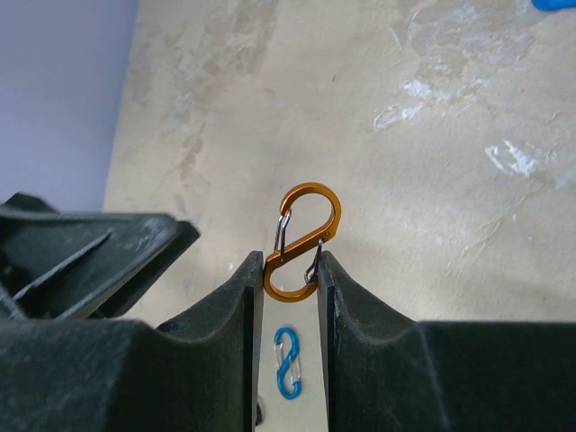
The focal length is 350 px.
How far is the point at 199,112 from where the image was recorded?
0.401 meters

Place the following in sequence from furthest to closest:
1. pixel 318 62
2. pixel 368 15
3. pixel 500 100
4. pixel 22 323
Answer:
pixel 318 62 > pixel 368 15 > pixel 500 100 > pixel 22 323

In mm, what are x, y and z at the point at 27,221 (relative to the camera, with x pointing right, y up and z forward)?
(-135, -1, 177)

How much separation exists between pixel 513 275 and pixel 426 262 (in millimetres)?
44

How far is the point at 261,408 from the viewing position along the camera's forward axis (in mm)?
285

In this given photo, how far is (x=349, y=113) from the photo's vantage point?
247 mm

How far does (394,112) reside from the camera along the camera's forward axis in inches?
8.71

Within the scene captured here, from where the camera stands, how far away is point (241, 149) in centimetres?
33.6

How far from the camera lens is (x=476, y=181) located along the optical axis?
0.602 feet

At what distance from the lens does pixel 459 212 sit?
188 millimetres

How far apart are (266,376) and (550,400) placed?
0.910 feet

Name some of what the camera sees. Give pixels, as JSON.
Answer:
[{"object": "orange clip", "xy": [304, 241]}]

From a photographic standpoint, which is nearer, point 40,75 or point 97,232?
point 97,232

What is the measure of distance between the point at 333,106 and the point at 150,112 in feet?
1.134

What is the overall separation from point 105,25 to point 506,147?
66.0 centimetres

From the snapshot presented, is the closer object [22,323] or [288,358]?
[22,323]

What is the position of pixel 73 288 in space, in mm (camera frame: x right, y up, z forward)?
(-110, -34, 174)

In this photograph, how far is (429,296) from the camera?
0.643 ft
